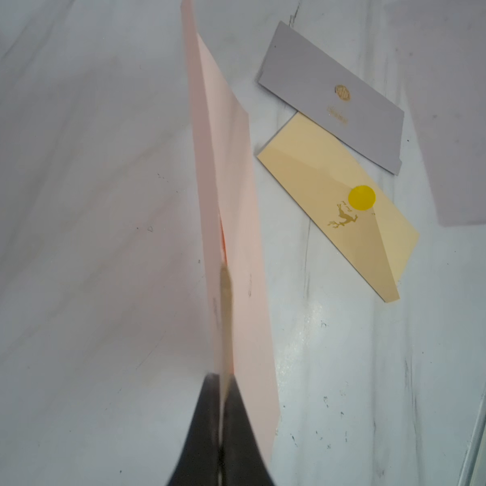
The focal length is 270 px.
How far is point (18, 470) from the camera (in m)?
0.185
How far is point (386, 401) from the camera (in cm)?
29.4
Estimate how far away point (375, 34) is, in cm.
41.9
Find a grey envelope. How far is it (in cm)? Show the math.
Location: (333, 96)
Opposite edges: (267, 50), (400, 147)
Apparent size = √((400 − 267)² + (147 − 50)²) = 165 px
Real size ≈ 22.3 cm
Depth = focal length × real size ÷ apparent size = 270 × 22.3 ÷ 165 = 36.5 cm
